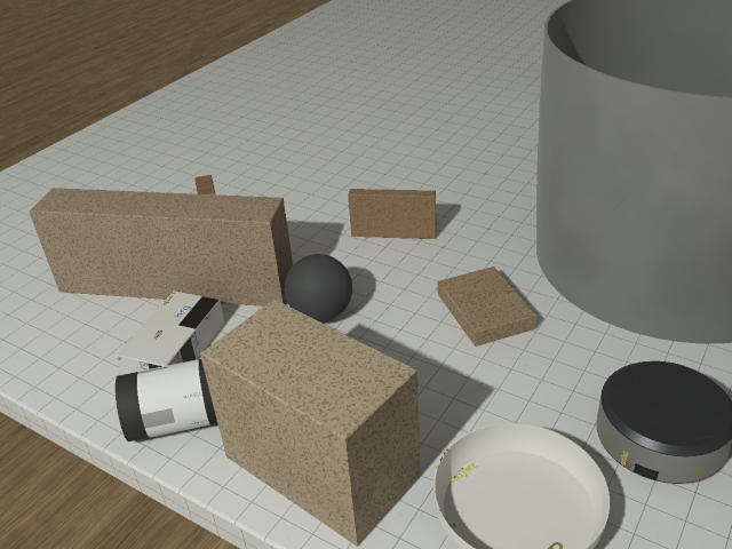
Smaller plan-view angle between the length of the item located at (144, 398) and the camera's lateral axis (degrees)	13
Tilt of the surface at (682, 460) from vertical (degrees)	2
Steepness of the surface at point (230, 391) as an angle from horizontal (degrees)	90
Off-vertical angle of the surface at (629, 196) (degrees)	2
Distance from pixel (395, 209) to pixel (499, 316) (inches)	6.5
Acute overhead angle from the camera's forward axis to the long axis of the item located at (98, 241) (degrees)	77
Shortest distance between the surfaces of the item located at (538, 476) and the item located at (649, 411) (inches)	1.0
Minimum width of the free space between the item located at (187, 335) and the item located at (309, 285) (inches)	2.2
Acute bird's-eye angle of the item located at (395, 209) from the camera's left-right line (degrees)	8
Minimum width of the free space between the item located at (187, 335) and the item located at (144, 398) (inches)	0.4
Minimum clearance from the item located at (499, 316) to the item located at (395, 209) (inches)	3.1
